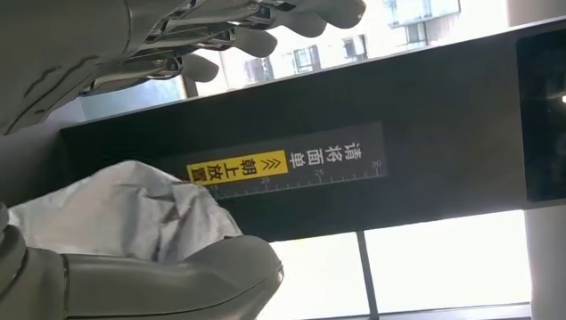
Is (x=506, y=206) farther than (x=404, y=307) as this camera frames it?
No

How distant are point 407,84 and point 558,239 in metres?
1.249

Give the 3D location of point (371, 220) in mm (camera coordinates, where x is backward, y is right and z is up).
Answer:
(-321, 70, -49)

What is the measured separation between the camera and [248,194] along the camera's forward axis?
325mm

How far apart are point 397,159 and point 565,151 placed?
113mm

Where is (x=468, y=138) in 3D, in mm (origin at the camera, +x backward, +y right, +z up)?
(-294, 135, 16)

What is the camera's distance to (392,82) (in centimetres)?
28.9

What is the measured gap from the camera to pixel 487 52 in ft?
0.906

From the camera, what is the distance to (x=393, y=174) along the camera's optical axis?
0.308m

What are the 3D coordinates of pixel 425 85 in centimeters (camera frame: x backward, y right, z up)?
(-28.7, 10.3, 5.5)

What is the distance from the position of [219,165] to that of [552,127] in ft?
0.806

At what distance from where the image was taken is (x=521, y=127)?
0.288 meters

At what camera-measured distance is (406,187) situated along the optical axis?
0.310 m

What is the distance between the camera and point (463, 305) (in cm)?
140.8

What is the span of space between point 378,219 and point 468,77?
126 mm

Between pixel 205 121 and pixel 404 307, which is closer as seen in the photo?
pixel 205 121

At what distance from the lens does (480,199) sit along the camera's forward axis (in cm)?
30.5

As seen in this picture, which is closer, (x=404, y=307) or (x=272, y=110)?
(x=272, y=110)

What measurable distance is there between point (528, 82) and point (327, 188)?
15.9 cm

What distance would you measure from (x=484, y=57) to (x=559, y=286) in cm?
133.1

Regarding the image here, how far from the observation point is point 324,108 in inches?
11.79
